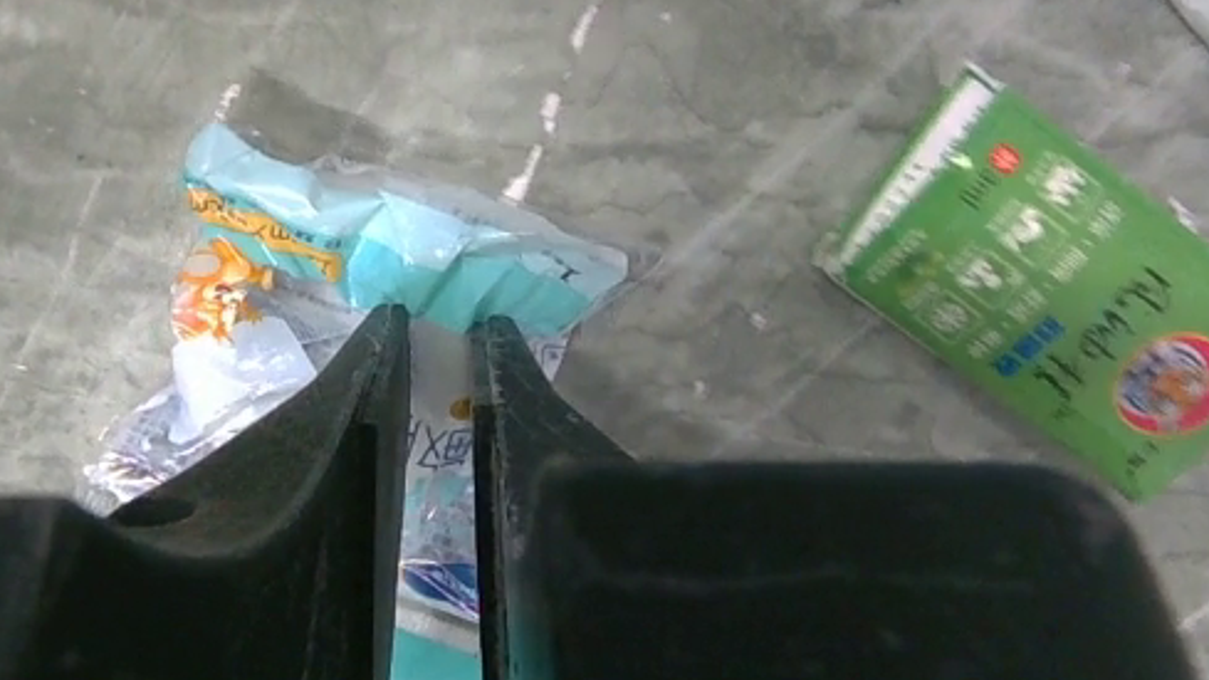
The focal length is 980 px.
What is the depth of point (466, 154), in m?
0.154
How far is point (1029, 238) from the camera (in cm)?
12.6
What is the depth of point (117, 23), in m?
0.154
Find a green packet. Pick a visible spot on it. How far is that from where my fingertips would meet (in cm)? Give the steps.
Where the fingertips would meet: pixel (463, 325), depth ≈ 14.9 cm
Green packet: pixel (1000, 246), depth ≈ 12.7 cm
Forward = object depth - fingertip depth = 12.7 - 14.9 = -2.2 cm
Right of the fingertips ≈ 7.1 cm
Down from the fingertips ≈ -1.3 cm
Total distance = sqrt(forward^2 + right^2 + down^2) = sqrt((-2.2)^2 + 7.1^2 + (-1.3)^2) = 7.5 cm
